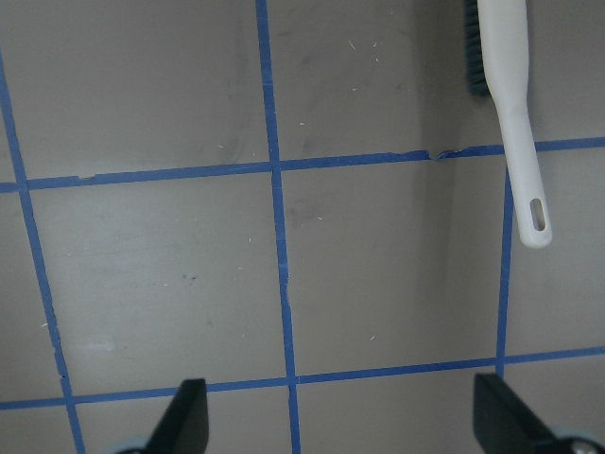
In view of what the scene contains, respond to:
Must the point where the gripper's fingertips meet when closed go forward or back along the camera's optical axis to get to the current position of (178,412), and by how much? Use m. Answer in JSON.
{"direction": "back", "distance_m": 0.038}

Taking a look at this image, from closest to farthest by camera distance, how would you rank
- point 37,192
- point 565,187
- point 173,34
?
point 173,34, point 37,192, point 565,187

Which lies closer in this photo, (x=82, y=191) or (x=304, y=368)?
(x=82, y=191)

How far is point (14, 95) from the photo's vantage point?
400mm

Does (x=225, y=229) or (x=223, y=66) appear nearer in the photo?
(x=223, y=66)

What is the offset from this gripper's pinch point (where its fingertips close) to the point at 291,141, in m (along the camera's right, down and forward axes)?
(-0.024, -0.142, 0.264)

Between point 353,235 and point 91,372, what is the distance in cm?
31.7

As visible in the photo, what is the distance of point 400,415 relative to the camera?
19.98 inches

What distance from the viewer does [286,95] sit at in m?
0.414

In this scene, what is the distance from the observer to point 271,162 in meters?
0.428

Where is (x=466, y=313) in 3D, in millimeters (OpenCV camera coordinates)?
(178, 93, 480)

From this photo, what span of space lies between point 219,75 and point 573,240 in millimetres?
401

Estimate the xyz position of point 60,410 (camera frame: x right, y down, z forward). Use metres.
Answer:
(-0.268, 0.201, 0.481)

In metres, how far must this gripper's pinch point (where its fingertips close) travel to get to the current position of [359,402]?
0.371

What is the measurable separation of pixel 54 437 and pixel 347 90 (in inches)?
19.35

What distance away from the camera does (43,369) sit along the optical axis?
0.467 metres

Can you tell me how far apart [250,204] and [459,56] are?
246 millimetres

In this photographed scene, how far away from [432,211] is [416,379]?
0.640 ft

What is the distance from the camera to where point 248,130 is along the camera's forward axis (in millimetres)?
420

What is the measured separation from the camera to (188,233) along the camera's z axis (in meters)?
0.441

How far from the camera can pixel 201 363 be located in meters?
0.477

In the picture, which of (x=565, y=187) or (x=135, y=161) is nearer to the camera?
(x=135, y=161)

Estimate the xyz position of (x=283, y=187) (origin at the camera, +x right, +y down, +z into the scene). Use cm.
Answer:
(-2.0, -4.0, 43.5)

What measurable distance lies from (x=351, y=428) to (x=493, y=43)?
1.395ft

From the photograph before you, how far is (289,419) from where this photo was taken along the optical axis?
0.500 m

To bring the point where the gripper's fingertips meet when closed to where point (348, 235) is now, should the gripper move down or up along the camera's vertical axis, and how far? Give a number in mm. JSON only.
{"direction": "up", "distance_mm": 50}

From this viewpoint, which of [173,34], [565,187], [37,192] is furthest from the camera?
[565,187]
